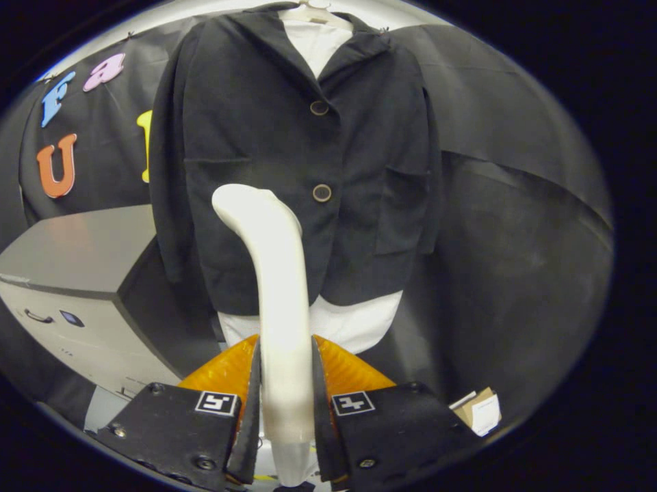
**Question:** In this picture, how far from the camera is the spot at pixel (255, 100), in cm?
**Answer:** 19.0

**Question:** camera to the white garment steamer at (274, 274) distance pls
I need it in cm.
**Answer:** 12.5

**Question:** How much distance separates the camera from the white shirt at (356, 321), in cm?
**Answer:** 37.5

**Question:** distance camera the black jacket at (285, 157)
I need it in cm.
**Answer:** 23.7

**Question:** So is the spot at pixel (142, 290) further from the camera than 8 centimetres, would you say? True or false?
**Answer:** true

